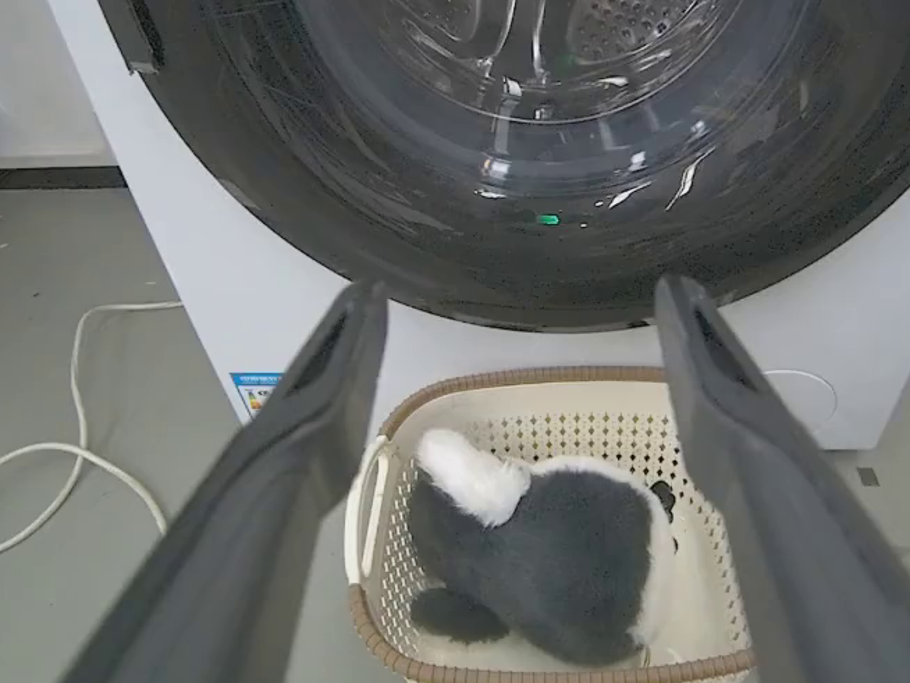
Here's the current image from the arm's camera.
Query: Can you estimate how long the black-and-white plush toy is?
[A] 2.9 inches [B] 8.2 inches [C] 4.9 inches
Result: B
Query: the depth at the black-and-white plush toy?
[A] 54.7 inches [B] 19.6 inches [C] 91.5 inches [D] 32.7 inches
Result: B
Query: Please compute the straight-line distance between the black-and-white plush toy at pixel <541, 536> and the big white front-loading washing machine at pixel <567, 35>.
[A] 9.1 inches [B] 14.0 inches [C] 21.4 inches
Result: B
